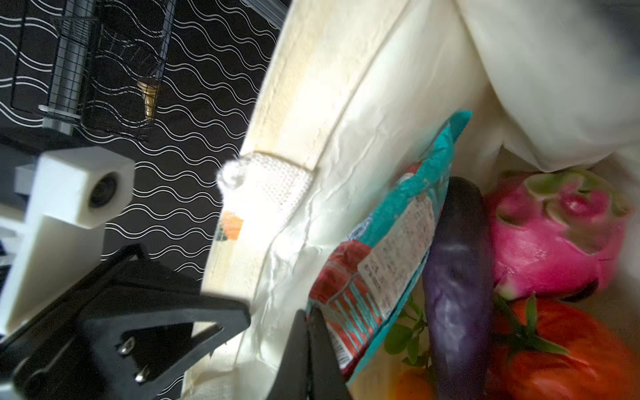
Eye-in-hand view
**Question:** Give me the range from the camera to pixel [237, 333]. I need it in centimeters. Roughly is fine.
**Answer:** 14 centimeters.

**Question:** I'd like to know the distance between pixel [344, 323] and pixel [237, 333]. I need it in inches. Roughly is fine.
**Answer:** 3 inches.

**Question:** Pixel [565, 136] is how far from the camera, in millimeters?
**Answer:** 121 millimeters.

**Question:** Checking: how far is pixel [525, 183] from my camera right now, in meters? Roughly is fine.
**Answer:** 0.17 meters.

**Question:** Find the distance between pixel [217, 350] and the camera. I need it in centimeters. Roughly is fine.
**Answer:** 15 centimeters.

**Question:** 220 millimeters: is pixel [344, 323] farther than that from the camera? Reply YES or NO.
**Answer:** NO.

